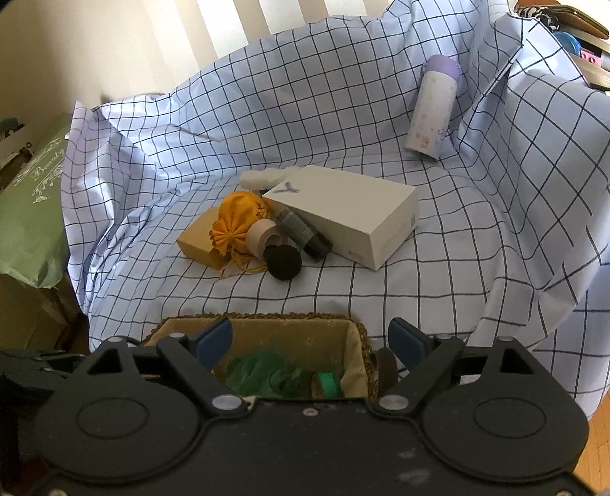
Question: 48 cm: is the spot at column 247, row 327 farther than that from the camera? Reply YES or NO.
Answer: NO

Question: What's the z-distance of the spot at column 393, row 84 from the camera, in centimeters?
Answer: It's 43.6 cm away.

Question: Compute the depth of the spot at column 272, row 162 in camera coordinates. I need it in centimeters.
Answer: The camera is 58.2 cm from the spot at column 272, row 162.

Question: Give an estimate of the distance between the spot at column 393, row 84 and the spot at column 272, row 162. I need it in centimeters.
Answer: approx 29.7 cm

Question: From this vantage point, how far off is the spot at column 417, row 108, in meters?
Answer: The depth is 0.402 m.

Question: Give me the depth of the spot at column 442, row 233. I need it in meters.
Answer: Roughly 0.298 m from the viewpoint.

